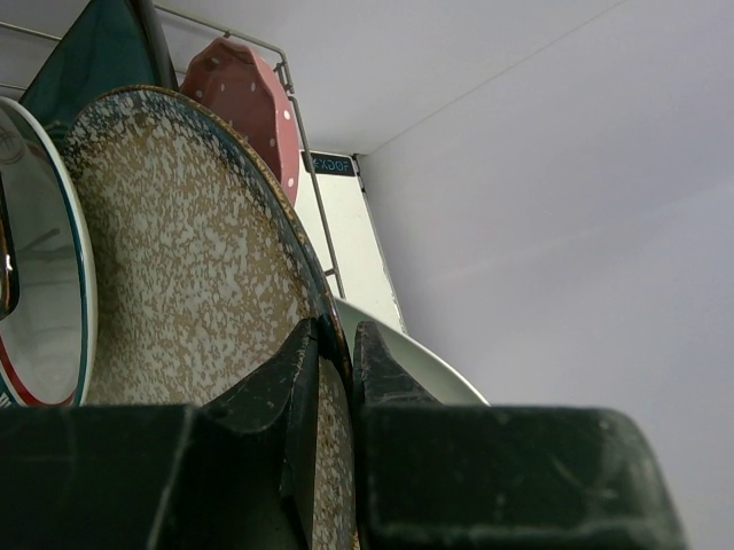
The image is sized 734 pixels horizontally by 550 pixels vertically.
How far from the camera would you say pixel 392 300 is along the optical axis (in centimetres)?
72.3

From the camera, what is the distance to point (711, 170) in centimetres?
49.2

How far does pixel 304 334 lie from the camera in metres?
0.12

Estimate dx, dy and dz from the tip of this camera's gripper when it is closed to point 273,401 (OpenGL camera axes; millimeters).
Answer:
(-10, -5, 69)

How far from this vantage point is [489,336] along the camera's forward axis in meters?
0.68

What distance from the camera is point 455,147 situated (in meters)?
0.68

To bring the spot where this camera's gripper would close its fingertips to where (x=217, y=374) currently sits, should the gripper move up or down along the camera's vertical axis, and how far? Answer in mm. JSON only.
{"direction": "down", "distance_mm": 27}

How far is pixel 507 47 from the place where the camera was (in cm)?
55.9

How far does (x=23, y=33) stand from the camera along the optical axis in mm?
340

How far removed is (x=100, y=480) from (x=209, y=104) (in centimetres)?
39.1

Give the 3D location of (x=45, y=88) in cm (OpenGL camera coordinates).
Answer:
(-22.4, 13.6, -31.8)

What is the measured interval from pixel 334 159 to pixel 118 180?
510 millimetres

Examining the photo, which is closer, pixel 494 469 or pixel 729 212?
pixel 494 469

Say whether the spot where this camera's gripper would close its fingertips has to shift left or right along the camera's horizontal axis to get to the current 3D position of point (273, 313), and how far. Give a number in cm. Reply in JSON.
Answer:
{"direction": "left", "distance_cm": 2.7}

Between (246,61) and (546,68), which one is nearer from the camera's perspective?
(246,61)

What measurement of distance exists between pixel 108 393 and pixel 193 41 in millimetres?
306

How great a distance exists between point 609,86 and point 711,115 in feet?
0.37

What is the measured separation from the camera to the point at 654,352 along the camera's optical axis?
547 mm

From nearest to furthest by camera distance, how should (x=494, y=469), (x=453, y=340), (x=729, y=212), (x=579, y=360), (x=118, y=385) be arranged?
(x=494, y=469), (x=118, y=385), (x=729, y=212), (x=579, y=360), (x=453, y=340)

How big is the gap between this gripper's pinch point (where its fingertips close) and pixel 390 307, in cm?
56.7

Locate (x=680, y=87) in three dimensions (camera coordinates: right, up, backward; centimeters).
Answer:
(36.2, 21.5, -50.0)

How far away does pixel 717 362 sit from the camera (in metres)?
0.51

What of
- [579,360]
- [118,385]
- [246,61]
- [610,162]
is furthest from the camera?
[579,360]

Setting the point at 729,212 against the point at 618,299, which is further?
the point at 618,299

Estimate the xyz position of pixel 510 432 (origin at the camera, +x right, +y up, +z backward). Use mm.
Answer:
(11, -11, -33)

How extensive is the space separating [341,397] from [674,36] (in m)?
0.59

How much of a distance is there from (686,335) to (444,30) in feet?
1.47
